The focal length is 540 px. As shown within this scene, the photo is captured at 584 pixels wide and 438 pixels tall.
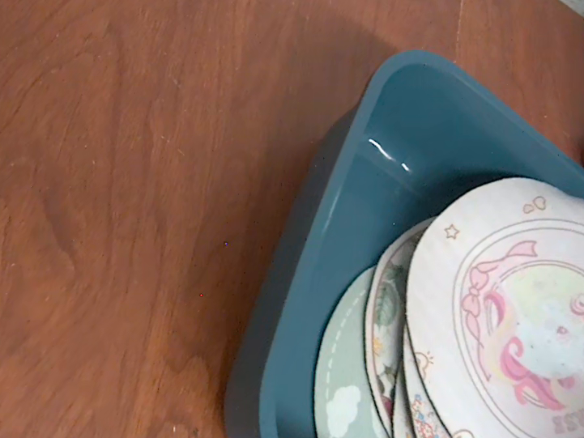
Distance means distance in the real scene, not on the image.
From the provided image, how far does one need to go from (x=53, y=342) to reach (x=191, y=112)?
0.145 metres

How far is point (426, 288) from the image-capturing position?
1.123 feet

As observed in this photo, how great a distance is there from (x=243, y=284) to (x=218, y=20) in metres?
0.157

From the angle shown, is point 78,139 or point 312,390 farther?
point 312,390

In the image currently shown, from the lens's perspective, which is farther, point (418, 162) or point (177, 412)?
point (418, 162)

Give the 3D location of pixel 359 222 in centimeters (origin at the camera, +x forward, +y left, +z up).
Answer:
(36.3, -3.8, -0.3)

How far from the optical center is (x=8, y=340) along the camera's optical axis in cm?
23.3

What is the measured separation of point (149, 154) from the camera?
0.294 metres

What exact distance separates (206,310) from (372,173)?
15.0cm

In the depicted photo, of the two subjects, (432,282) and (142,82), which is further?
(432,282)

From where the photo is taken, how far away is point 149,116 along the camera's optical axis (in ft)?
0.983

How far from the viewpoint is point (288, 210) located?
0.336m

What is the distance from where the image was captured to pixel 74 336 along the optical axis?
249mm

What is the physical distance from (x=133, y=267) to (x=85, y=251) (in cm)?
2.6

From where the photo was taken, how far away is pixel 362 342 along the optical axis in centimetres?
33.5

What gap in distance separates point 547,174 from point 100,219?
10.84 inches

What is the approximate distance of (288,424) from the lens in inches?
11.97

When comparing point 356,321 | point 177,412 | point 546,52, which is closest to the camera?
point 177,412

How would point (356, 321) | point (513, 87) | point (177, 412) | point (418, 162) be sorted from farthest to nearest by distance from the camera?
point (513, 87), point (418, 162), point (356, 321), point (177, 412)

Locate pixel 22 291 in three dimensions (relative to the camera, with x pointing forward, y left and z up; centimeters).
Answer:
(24.1, 12.9, -3.3)

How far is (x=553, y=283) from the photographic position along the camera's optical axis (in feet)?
1.241

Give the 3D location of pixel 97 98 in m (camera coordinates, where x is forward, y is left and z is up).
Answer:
(0.285, 0.108, 0.062)

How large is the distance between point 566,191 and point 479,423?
0.150 meters
